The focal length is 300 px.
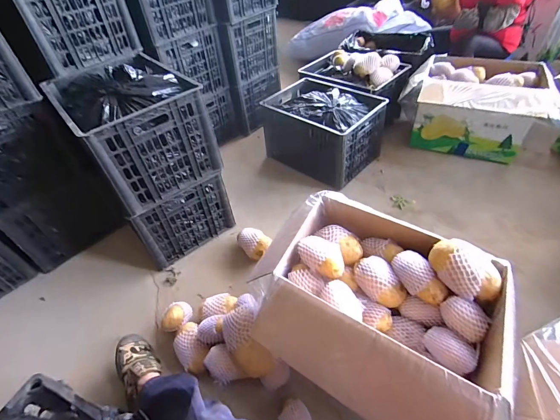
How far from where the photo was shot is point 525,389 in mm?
559

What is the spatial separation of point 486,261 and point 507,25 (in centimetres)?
124.5

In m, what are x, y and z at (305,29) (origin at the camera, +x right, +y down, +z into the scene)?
(0.175, -1.243, 2.084)

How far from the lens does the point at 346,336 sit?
1.924 feet

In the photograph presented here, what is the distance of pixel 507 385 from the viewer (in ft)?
1.610

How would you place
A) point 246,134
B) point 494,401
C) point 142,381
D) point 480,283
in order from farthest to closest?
point 246,134 → point 142,381 → point 480,283 → point 494,401

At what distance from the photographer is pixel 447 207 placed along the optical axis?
1168 mm

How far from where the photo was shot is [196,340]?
0.831m

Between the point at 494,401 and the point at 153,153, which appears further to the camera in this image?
the point at 153,153

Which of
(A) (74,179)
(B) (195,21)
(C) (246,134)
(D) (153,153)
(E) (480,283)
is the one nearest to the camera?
(E) (480,283)

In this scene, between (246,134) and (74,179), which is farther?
(246,134)

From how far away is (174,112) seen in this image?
2.696 ft

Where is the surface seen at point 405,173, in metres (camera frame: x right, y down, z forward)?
(0.544, -0.158, 1.316)

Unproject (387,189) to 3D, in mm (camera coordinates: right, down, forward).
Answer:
(453, -87, 1280)

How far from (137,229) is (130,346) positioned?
0.337 meters

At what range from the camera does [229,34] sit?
129.8cm

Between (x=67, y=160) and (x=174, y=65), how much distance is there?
544 mm

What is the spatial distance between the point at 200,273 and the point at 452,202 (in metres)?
0.993

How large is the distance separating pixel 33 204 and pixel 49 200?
46 mm

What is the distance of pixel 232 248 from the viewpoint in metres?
1.130

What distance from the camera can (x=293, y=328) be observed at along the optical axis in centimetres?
63.3

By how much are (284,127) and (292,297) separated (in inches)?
33.49

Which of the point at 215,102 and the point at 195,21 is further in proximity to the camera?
the point at 215,102
